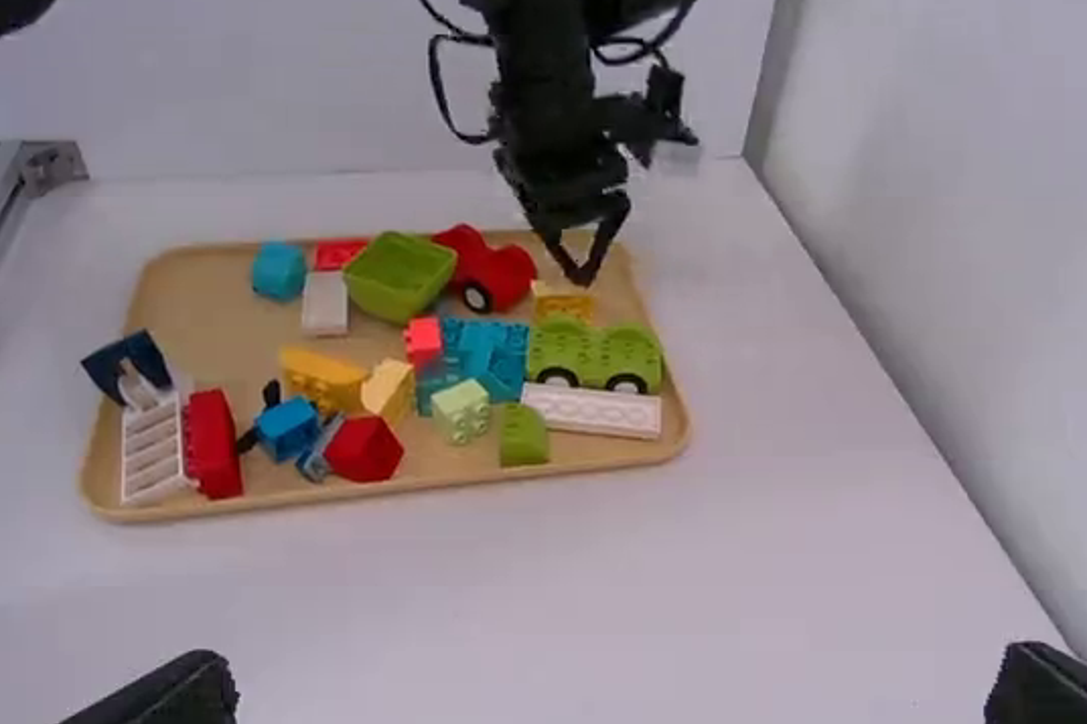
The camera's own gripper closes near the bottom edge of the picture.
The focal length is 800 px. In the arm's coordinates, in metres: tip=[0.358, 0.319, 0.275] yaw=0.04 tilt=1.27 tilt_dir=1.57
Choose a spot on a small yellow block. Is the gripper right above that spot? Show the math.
Small yellow block: at (392, 386)
Where the gripper would land: below the picture
Error right in the picture: about -0.115 m
Error up in the picture: about 0.333 m
Picture right, in the arm's axes = (cos(yaw), sin(yaw)) = (cos(0.04), sin(0.04)) = (0.999, 0.040)
Picture up, in the arm's axes = (-sin(yaw), cos(yaw)) = (-0.040, 0.999)
Move = error right * picture right + error up * picture up = -0.115 * (0.999, 0.040) + 0.333 * (-0.040, 0.999) = (-0.128, 0.328) m
Target = tip + move = (0.358, 0.319) + (-0.128, 0.328) = (0.230, 0.647) m
Distance to move = sqrt((-0.128)^2 + 0.328^2) = 0.352 m
Lined up (within 0.02 m)? 0.352 >= 0.02, so no
